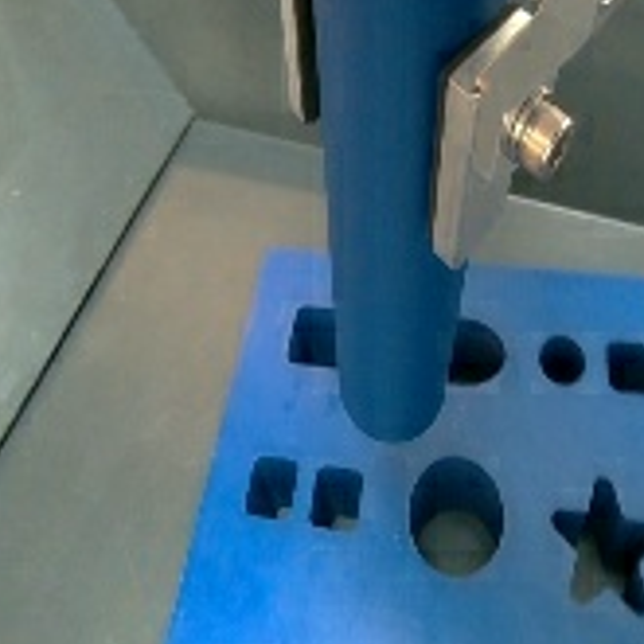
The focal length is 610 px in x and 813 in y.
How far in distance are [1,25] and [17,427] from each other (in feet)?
0.71

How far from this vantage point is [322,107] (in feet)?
0.44

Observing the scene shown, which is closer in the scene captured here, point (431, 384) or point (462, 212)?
point (462, 212)

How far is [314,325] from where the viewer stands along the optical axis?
35.2cm

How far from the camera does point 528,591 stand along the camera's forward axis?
0.26 meters

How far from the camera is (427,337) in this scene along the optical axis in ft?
0.56

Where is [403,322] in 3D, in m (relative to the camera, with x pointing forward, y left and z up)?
(0.162, -0.022, 0.000)

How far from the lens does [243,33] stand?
1.444ft

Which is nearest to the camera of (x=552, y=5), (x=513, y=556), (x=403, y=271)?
(x=552, y=5)

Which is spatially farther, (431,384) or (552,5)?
(431,384)

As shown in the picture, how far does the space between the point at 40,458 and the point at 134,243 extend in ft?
0.42

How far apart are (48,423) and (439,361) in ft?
1.00

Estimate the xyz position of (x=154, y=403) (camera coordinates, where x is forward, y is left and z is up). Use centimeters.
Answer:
(39.2, 10.4, -3.8)

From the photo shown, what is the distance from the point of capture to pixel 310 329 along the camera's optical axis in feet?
1.16

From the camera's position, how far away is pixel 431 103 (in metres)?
0.12

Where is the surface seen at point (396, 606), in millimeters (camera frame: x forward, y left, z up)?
(266, -32, -92)

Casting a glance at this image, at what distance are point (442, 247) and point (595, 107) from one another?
11.04 inches

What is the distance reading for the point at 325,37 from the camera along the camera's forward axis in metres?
0.12

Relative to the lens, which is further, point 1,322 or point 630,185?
point 1,322

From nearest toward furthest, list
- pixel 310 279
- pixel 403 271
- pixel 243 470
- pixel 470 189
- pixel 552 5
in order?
1. pixel 552 5
2. pixel 470 189
3. pixel 403 271
4. pixel 243 470
5. pixel 310 279

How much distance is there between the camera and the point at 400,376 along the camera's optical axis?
17.9 cm

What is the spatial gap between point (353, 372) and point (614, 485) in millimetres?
154

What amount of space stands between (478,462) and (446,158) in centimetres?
19.0
